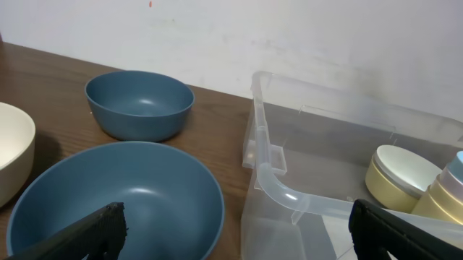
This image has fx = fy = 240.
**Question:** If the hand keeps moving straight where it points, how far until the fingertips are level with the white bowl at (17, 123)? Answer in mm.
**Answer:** 179 millimetres in the pointing direction.

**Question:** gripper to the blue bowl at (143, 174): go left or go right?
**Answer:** Going by the photo, left.

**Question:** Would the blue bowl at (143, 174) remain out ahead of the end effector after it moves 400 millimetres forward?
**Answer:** Nope.

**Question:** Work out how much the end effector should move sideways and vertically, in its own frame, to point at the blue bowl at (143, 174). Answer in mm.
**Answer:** To line the gripper up with the blue bowl at (143, 174) in its own frame, it should move 109 millimetres to the left and 101 millimetres down.

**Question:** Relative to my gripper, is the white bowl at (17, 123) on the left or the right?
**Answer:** left

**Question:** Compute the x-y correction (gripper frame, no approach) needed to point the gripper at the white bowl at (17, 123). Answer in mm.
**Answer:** Move 254 millimetres to the left and 40 millimetres down.

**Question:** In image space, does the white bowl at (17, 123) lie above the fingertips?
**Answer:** Yep.

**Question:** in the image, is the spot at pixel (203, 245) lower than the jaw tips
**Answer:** Yep.

